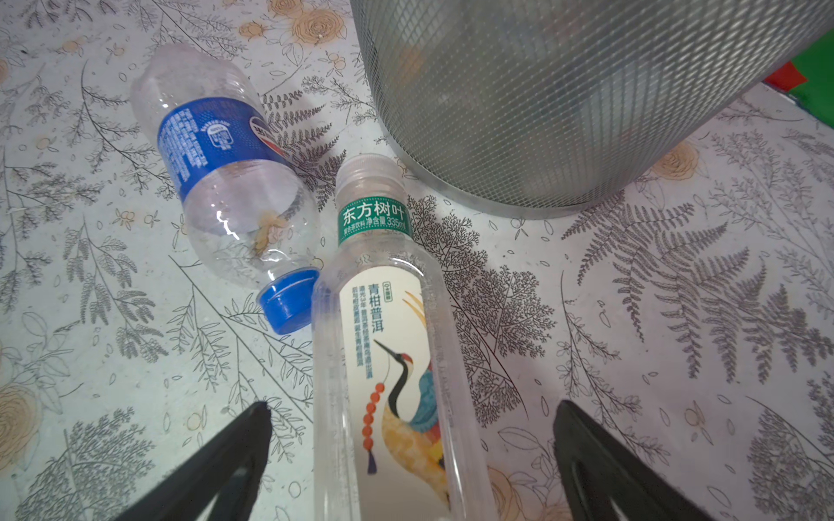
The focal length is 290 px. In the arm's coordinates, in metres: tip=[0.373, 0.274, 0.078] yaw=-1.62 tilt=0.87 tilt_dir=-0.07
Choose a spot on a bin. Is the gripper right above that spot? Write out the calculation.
Bin: pixel (564, 90)
Going straight down, the gripper lands at: (408, 420)
Gap right in the image ≈ 0.059 m
Gap up in the image ≈ 0.105 m
Image right, in the arm's axes = (cos(yaw), sin(yaw)) = (cos(-1.62), sin(-1.62)) = (-0.049, -0.999)
Image up, in the arm's axes = (-sin(yaw), cos(yaw)) = (0.999, -0.049)
Move = gap right × image right + gap up × image up = 0.059 × (-0.049, -0.999) + 0.105 × (0.999, -0.049) = (0.102, -0.064) m
Target = tip + move = (0.373, 0.274) + (0.102, -0.064) = (0.475, 0.210) m
Length of the move = √(0.102² + (-0.064)²) = 0.120 m
Lined up (within 0.02 m)? 0.120 ≥ 0.02, so no
